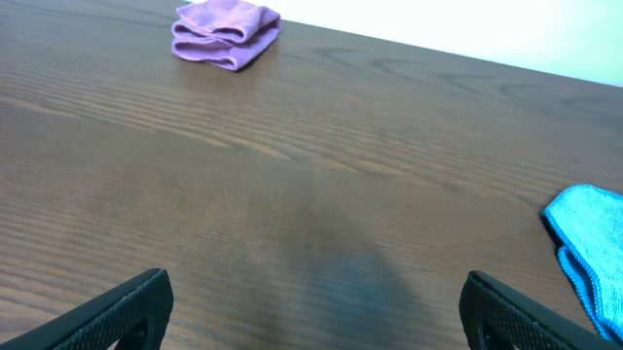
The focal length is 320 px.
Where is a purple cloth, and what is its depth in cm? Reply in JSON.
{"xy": [226, 29], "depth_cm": 40.4}
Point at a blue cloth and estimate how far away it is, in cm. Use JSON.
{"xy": [582, 214], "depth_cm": 30.7}
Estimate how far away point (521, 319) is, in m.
0.069
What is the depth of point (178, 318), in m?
0.207
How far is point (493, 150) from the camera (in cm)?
38.3
